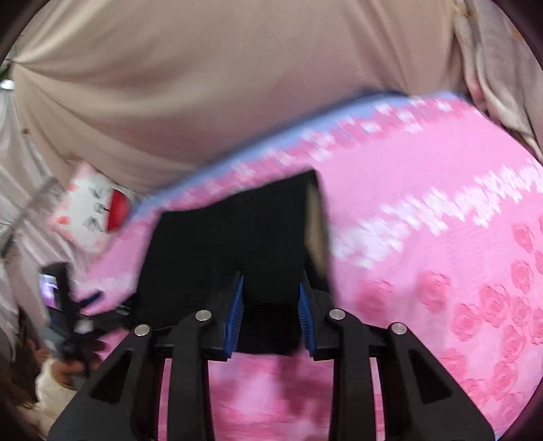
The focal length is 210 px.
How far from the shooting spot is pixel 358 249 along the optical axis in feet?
0.65

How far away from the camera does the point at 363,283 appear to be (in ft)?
0.56

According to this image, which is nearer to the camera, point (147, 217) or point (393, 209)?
point (393, 209)

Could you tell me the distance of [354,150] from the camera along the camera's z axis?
0.32 meters

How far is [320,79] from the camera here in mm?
362

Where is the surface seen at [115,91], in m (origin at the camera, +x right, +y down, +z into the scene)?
(-0.394, -0.330, 0.341)

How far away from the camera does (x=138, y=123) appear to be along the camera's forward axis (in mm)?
425

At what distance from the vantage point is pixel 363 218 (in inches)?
8.76

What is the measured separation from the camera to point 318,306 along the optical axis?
8.6 centimetres

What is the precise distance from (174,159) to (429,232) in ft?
2.13

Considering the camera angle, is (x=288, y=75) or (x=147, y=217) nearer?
(x=288, y=75)

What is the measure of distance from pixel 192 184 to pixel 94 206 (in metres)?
0.48

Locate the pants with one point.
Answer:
[244,237]

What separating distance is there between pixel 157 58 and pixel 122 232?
0.67 metres

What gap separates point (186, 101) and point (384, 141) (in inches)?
16.25

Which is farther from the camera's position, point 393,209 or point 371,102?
point 371,102

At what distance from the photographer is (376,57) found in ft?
0.97

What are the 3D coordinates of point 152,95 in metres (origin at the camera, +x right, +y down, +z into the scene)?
(-0.277, -0.295, 0.369)
